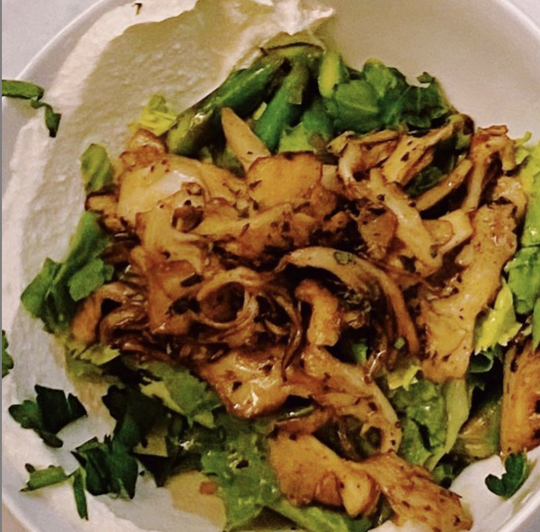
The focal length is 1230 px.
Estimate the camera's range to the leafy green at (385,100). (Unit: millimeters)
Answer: 460 millimetres
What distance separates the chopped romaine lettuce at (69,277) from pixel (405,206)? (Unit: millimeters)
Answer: 125 millimetres
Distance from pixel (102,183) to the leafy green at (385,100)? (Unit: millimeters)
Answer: 111 millimetres
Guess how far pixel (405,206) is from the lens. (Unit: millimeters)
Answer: 439 millimetres
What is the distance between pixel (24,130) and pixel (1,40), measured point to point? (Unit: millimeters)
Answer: 38 millimetres
